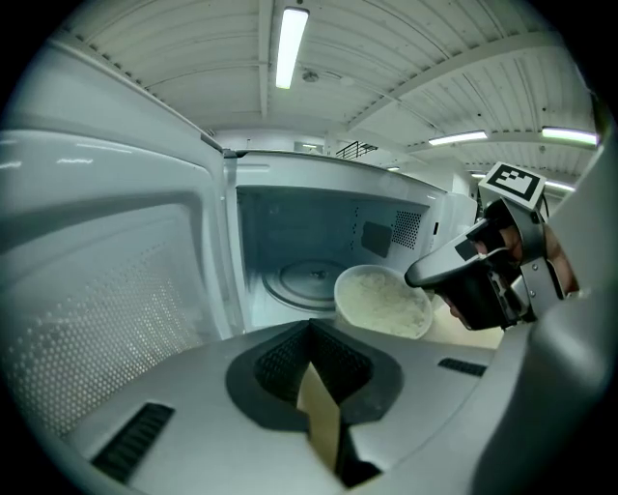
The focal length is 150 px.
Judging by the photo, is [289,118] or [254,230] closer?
[254,230]

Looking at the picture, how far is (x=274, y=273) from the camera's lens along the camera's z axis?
32.9 cm

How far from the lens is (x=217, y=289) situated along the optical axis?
10.8cm

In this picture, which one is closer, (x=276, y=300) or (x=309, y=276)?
(x=276, y=300)

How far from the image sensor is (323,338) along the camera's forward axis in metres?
0.08

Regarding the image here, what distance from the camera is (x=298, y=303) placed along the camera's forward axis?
238mm

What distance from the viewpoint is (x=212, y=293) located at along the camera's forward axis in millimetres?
104

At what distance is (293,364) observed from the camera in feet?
0.26

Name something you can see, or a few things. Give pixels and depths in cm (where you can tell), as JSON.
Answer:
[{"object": "bowl", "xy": [381, 303]}, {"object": "door", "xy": [107, 281]}, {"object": "turntable", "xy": [304, 281], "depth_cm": 30.9}]

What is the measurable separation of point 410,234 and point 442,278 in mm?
155

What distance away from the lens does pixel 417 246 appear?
23.2 cm

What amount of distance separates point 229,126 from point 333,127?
2373 mm

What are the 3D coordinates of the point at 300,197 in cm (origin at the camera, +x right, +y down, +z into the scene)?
(-2.1, -14.5, 40.4)

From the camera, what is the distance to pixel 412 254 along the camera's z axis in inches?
9.59

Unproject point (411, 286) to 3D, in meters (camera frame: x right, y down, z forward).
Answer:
(0.116, 0.043, 0.141)

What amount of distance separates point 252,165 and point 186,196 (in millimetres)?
77

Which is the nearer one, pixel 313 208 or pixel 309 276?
pixel 309 276

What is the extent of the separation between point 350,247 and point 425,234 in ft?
0.86
